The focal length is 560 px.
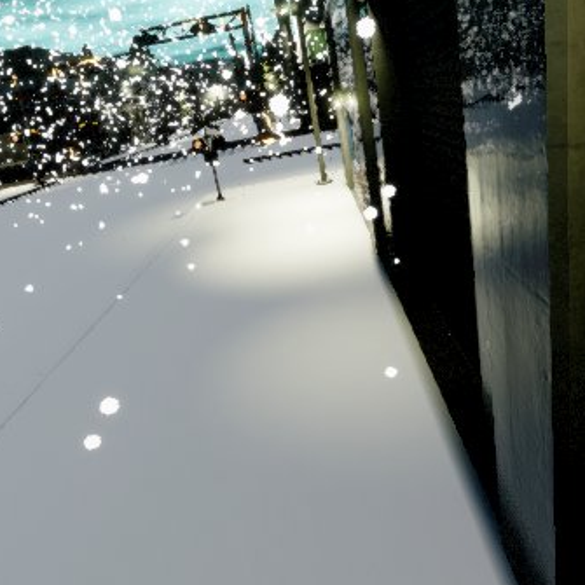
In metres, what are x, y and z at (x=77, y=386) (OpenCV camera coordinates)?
(-2.79, 1.22, 7.29)

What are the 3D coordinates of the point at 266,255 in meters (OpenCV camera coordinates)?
(-0.54, -0.78, 11.77)

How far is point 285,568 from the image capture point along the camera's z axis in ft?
12.7

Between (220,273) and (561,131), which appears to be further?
(220,273)

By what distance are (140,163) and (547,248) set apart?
4470 cm

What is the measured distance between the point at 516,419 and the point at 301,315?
214 inches

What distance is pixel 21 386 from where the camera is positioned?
7.53 m

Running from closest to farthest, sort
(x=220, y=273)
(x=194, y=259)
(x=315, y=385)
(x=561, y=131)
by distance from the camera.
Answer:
1. (x=561, y=131)
2. (x=315, y=385)
3. (x=220, y=273)
4. (x=194, y=259)

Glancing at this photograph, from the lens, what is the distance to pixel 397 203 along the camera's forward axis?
8989 mm

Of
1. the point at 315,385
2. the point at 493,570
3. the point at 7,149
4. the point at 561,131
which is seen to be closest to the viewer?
the point at 561,131

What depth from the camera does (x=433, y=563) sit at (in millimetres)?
3680

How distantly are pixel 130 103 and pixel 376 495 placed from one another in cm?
7553

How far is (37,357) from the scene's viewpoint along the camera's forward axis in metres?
9.29

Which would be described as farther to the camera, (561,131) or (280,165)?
(280,165)

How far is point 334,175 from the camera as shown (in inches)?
819

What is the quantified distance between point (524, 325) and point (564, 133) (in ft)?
3.09

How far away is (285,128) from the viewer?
56412 millimetres

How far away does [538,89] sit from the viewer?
201 centimetres

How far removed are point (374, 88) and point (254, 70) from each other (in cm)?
3383

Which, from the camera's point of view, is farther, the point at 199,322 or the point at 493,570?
the point at 199,322

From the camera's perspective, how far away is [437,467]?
4.57m

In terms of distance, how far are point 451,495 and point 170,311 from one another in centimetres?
629

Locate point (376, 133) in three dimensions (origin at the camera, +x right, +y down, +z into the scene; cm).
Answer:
(140, -265, 930)
